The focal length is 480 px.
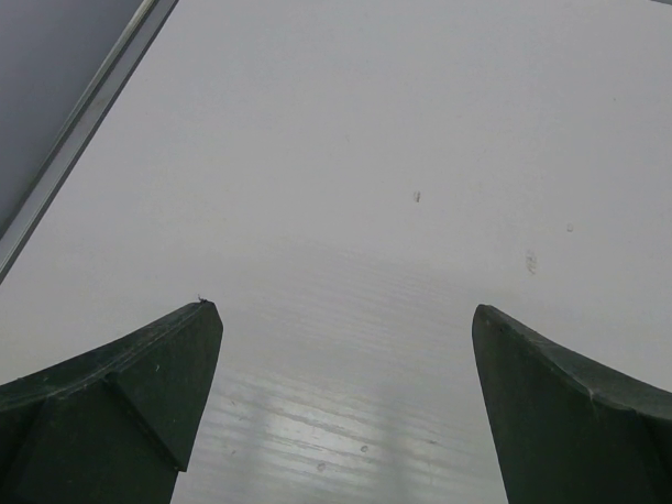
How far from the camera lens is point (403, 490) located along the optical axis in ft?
0.688

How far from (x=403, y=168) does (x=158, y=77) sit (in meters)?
0.171

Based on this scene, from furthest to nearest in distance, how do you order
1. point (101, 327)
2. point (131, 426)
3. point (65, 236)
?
point (65, 236), point (101, 327), point (131, 426)

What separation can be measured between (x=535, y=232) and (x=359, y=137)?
12.2cm

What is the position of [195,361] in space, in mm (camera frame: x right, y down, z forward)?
(-38, 30, 130)

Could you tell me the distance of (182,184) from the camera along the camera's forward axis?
28.0cm

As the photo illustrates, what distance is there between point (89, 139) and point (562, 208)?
0.946 feet

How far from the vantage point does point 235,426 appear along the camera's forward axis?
0.220 m

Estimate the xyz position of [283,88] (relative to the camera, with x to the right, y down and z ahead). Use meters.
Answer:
(-0.034, -0.107, 0.317)

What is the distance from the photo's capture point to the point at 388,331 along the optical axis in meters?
0.243

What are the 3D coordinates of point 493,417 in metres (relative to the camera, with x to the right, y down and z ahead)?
(0.042, 0.044, 0.123)

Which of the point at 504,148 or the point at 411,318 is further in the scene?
the point at 504,148

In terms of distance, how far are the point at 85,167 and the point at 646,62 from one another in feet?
1.291

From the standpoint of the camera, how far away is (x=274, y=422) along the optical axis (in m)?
0.222

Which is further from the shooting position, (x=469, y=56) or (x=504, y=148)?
(x=469, y=56)

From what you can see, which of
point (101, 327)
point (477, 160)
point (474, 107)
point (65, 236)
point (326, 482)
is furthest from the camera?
point (474, 107)

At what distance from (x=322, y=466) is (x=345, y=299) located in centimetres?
8.1

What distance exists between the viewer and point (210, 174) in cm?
28.4

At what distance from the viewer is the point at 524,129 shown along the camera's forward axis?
30.9cm

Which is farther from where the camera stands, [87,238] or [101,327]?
[87,238]

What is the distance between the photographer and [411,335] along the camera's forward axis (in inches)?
9.56

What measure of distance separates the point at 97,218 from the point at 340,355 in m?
0.154

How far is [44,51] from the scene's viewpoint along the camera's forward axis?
0.936ft
